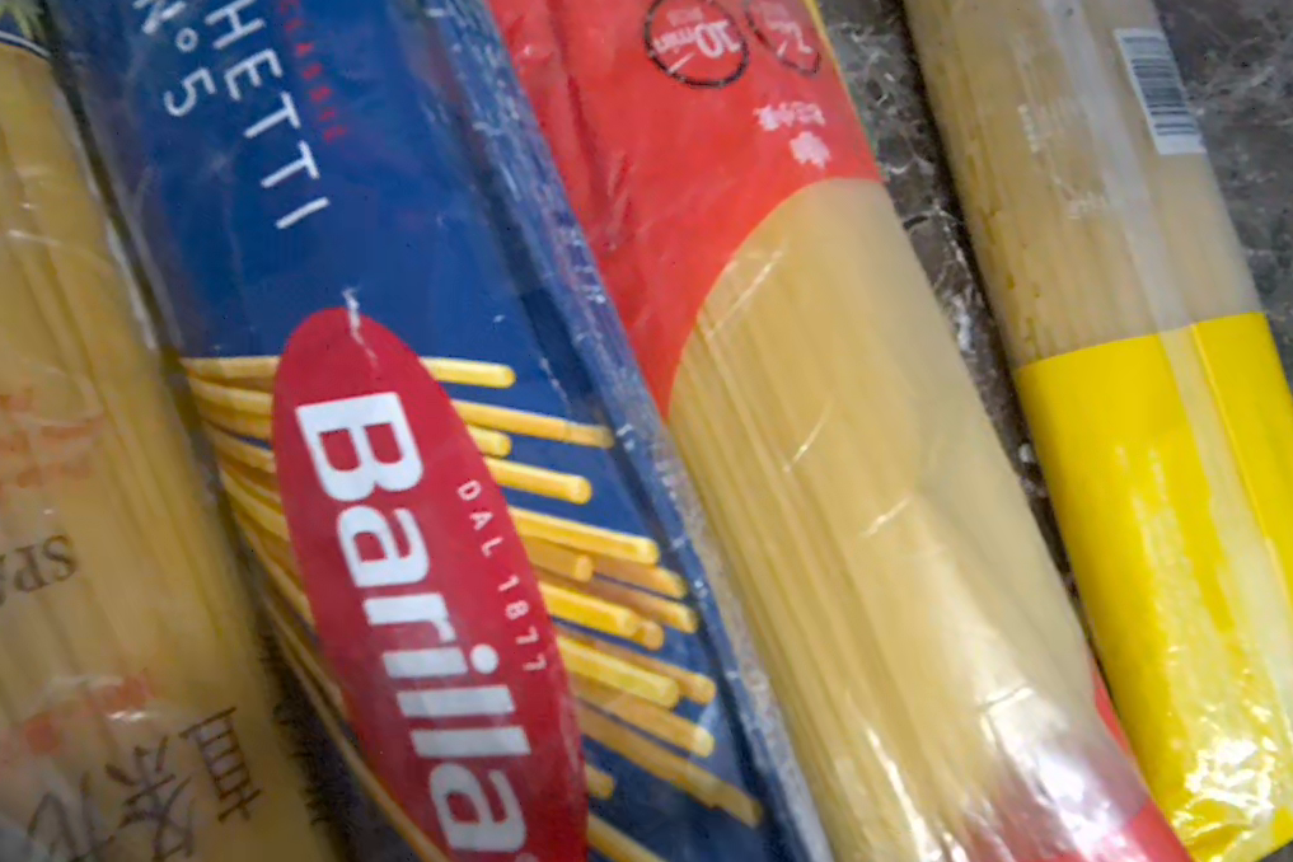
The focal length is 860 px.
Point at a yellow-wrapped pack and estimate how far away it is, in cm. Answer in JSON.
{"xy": [1213, 579], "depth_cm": 22.0}
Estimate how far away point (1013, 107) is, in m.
0.242
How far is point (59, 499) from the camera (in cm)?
12.0
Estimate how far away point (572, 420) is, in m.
0.117
